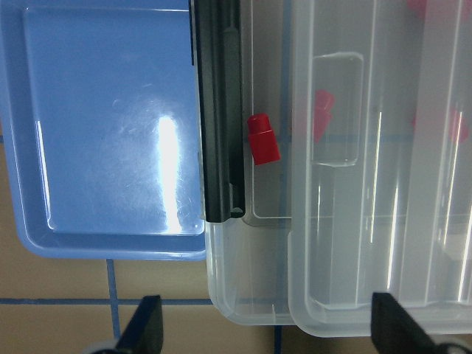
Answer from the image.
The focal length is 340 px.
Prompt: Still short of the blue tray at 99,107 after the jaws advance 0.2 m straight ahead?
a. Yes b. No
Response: a. Yes

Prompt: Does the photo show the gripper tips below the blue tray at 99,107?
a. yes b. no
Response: a. yes

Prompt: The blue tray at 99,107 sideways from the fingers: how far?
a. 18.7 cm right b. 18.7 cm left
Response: b. 18.7 cm left

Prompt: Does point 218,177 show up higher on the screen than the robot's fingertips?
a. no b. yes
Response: b. yes

